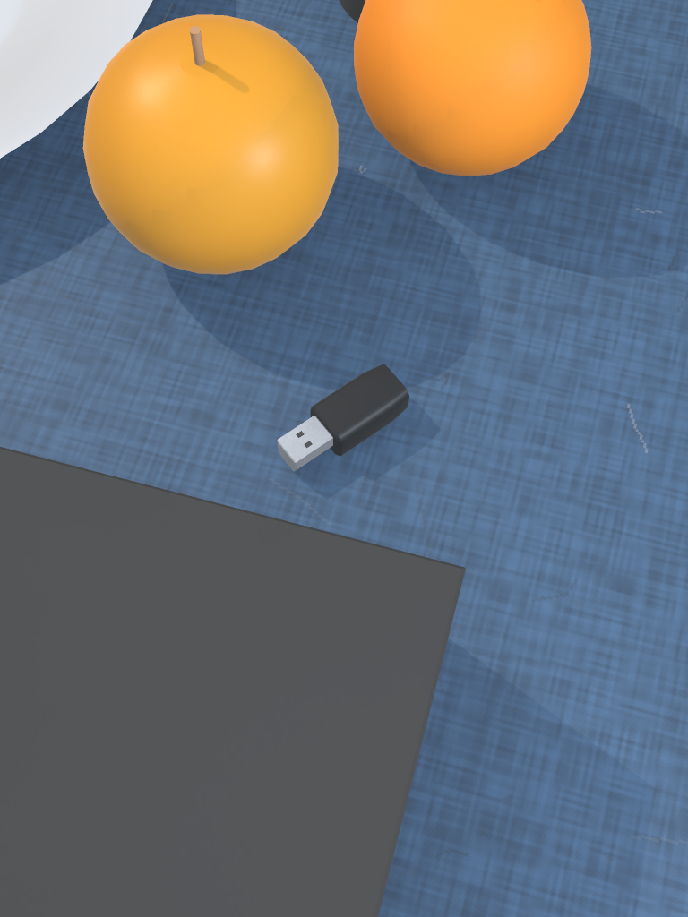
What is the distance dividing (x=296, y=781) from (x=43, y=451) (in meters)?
0.126

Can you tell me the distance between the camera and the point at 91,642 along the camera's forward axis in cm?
23.8

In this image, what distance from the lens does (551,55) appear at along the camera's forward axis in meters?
0.305

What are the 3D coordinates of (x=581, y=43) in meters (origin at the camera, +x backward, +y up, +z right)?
(-0.313, 0.108, 0.062)

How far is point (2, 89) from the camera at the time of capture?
351mm

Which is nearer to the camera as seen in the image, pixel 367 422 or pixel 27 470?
pixel 27 470

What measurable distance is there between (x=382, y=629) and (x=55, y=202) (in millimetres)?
177

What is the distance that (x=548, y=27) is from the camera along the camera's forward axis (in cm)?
30.3

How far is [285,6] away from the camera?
37.9cm

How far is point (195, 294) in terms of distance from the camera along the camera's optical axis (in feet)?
1.090

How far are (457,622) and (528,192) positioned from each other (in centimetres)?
13.2

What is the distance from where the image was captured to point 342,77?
0.366m

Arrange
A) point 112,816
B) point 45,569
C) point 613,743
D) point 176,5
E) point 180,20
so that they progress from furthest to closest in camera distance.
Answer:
point 176,5 > point 180,20 > point 613,743 > point 45,569 > point 112,816

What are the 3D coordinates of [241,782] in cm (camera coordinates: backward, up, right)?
(-22.7, -6.1, -1.9)

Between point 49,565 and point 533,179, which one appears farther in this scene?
point 533,179

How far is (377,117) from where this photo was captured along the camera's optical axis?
32.5cm
